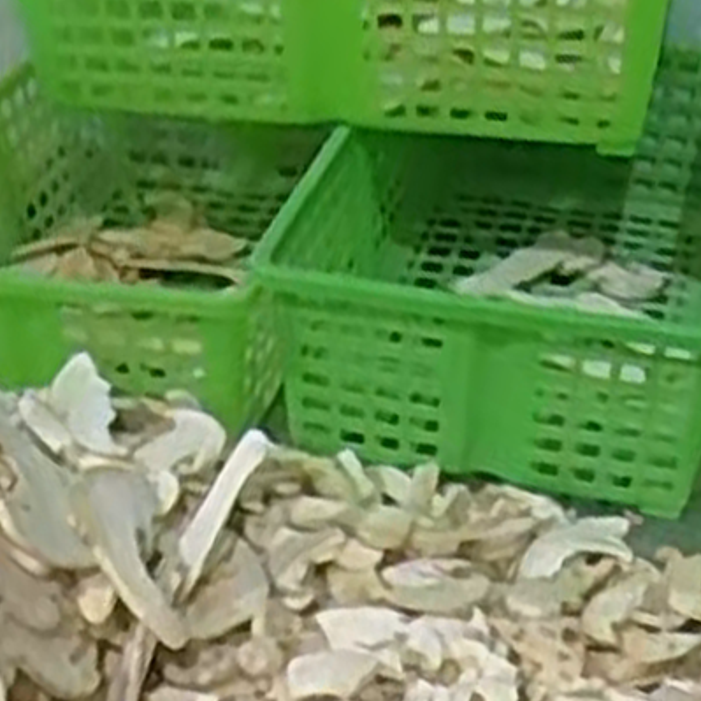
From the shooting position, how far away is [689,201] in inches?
35.34

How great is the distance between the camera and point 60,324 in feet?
2.044

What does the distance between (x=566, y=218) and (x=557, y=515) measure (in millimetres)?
338

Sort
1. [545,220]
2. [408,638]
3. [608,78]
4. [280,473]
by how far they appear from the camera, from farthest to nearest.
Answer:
[545,220] > [608,78] > [280,473] > [408,638]

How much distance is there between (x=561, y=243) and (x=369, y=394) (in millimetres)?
242

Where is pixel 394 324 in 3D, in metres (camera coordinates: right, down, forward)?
(0.019, -0.011, 0.597)

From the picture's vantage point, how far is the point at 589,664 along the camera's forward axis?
52.8 cm

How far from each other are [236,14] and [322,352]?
195 millimetres

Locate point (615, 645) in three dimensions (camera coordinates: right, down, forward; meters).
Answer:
(0.103, 0.115, 0.538)

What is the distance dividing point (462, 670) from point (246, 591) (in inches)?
3.66

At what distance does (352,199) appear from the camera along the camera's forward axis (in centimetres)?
74.5

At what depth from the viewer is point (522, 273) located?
79.4 cm

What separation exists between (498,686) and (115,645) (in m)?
0.144

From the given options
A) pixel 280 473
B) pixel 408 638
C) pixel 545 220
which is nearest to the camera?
pixel 408 638

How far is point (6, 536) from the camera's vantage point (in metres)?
0.486

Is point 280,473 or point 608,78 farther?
point 608,78

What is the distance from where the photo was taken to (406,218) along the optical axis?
86.5 cm

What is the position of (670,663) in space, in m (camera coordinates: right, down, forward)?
(0.120, 0.117, 0.518)

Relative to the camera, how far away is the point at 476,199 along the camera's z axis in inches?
35.48

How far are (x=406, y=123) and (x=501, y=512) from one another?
226mm

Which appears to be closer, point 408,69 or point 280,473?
point 280,473

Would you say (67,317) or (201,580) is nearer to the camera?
(201,580)

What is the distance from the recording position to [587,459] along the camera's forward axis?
2.021 ft
